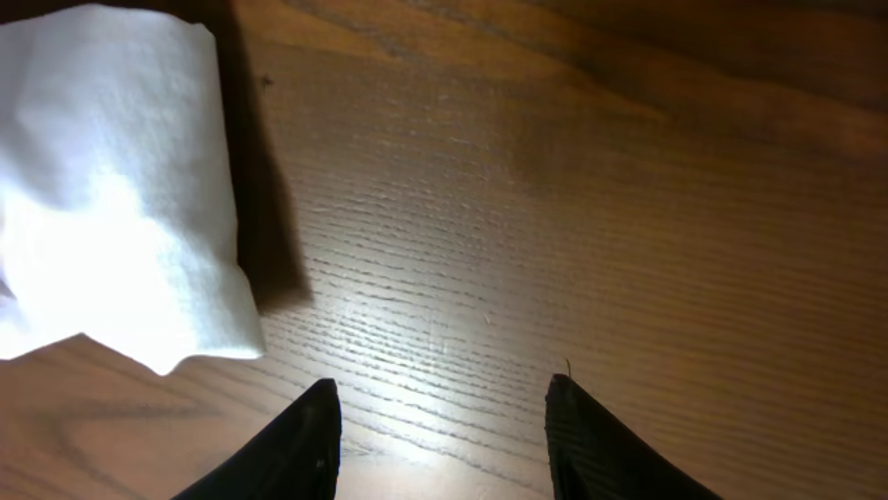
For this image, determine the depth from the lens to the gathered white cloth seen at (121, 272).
The depth is 15.1 cm.

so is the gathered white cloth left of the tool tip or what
Yes

